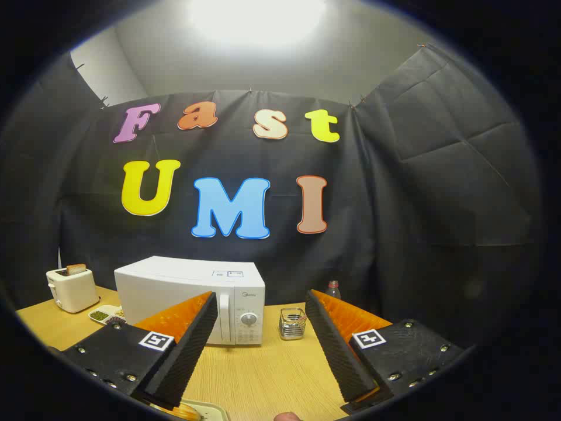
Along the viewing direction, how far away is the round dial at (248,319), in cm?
roughly 38.2 centimeters

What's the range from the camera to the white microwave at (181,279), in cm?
roughly 37.1 centimeters

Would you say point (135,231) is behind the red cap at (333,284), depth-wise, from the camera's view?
yes

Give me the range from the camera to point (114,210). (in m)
roughly 0.664 meters

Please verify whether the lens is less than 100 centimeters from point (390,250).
yes

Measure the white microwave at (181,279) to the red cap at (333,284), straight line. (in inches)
roughly 16.1 inches

